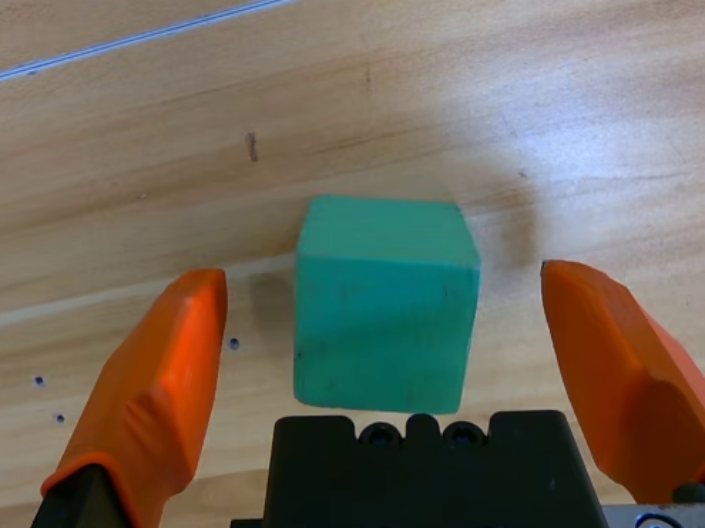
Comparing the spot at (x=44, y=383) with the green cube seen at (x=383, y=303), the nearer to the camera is the green cube seen at (x=383, y=303).
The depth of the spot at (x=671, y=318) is 16.7 cm.
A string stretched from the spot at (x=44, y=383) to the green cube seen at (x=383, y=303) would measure 13.2 cm.
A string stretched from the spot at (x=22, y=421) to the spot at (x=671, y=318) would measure 21.6 cm.
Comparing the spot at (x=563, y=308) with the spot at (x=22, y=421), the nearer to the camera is the spot at (x=563, y=308).
